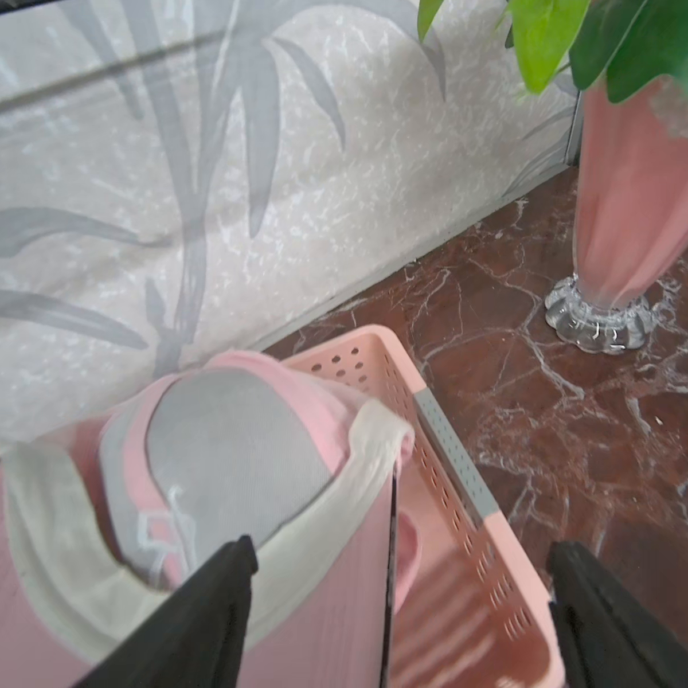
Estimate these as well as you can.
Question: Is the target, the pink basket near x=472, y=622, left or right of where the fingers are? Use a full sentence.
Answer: In the photo, the pink basket is found to the right of the gripper.

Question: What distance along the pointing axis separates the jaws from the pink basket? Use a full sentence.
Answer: Depth-wise, along the approach, the pink basket lies in front of the fingers by 7.1 centimetres.

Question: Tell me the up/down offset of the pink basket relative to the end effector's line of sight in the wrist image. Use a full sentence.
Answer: In the tool frame, the up-or-down offset from the tool line to the pink basket is 15.3 centimetres down.

